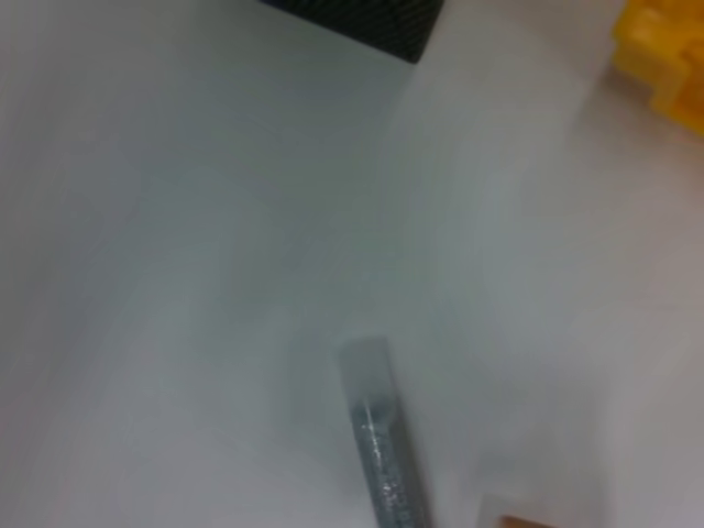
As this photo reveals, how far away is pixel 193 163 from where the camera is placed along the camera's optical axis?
0.218 meters

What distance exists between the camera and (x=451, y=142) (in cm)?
20.1

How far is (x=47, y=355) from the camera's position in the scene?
22.9 cm

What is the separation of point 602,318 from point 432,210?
0.058 m

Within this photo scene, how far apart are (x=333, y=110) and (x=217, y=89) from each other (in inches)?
1.56

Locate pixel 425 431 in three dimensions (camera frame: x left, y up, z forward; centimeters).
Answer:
(-2.0, -5.0, 20.2)

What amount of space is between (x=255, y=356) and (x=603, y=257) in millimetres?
110

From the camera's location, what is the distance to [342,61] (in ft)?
0.683

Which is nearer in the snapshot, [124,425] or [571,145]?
[571,145]

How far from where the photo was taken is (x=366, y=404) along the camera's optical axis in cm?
20.1

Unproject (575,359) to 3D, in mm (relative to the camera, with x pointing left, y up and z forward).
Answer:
(-63, -27, 194)

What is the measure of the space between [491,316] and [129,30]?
150 mm

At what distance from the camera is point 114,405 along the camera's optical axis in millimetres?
223

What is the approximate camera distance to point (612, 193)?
19.2 cm

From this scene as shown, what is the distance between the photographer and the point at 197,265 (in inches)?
8.57

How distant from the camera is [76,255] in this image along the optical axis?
0.227 meters

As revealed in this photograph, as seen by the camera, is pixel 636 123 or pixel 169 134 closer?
pixel 636 123

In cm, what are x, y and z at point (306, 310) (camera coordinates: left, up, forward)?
(1.7, -1.4, 21.0)

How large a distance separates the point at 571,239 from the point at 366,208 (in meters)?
0.061

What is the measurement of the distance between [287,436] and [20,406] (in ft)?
0.315

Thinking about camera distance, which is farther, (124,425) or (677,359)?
(124,425)
